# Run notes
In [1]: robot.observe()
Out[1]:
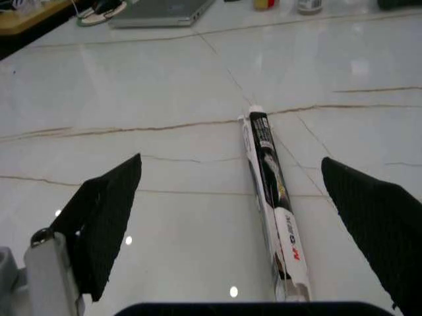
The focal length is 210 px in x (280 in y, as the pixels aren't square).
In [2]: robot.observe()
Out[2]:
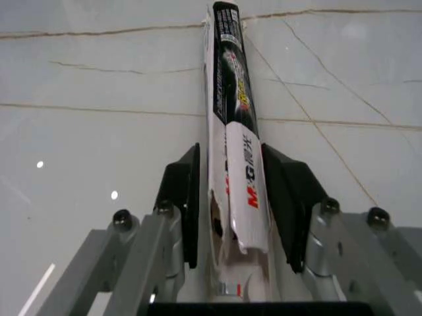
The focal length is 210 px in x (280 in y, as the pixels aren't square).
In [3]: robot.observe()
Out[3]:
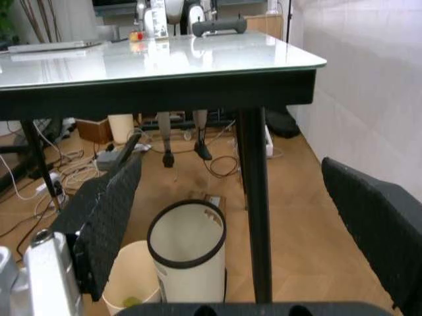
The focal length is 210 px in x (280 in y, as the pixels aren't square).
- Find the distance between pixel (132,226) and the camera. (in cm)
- approx. 131 centimeters
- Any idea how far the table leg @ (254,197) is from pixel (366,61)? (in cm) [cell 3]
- approx. 95 centimeters
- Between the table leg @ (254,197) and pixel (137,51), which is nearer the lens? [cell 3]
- the table leg @ (254,197)
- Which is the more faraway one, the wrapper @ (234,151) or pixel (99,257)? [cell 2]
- the wrapper @ (234,151)
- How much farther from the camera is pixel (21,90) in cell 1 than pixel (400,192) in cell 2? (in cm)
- 41 centimeters
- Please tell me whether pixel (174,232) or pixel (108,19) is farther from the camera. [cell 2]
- pixel (108,19)
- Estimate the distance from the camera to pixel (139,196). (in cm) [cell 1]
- approx. 26 centimeters
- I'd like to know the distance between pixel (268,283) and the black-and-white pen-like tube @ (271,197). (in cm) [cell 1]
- approx. 6 centimeters
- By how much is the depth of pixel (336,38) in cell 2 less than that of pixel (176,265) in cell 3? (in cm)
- 33 centimeters
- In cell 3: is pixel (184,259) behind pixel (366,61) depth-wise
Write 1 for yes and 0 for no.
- 0
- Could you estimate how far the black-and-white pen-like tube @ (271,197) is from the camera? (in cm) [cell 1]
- approx. 19 centimeters
